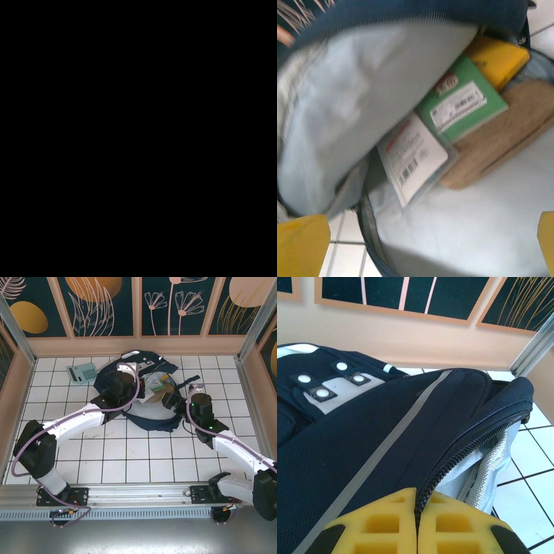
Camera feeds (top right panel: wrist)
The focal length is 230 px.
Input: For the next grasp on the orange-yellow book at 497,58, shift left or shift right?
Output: right
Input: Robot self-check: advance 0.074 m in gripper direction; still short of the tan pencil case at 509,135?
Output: yes
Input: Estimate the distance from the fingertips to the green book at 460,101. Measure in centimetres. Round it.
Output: 19 cm
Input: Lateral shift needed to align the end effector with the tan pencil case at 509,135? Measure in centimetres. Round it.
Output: 8 cm right
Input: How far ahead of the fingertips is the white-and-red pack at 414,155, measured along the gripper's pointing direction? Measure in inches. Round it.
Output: 6 in
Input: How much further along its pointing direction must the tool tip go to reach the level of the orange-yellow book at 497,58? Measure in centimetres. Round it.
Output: 23 cm
